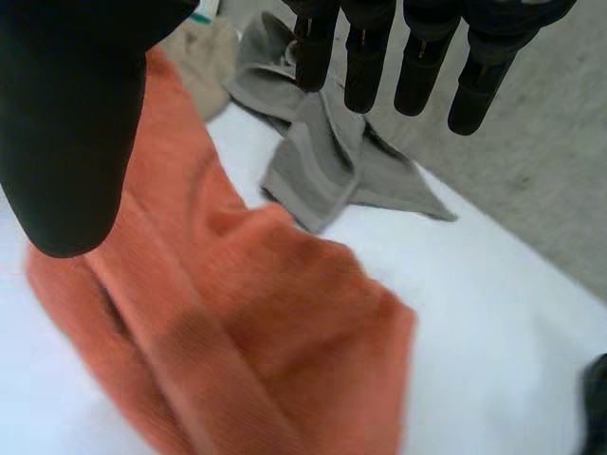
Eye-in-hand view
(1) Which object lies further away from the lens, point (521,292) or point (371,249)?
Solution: Point (521,292)
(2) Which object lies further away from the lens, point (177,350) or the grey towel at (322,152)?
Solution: The grey towel at (322,152)
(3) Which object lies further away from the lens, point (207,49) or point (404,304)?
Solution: Point (207,49)
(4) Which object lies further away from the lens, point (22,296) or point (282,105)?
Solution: Point (282,105)
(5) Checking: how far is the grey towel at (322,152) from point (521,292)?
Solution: 28.5cm
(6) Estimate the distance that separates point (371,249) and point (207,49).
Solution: 38.8cm
